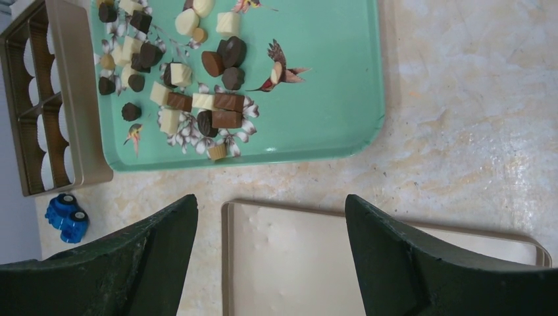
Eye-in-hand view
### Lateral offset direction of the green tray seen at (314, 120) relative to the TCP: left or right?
right

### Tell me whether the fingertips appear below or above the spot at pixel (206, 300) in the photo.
above

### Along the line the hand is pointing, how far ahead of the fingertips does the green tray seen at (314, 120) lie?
151 mm

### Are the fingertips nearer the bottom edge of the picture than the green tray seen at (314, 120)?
yes

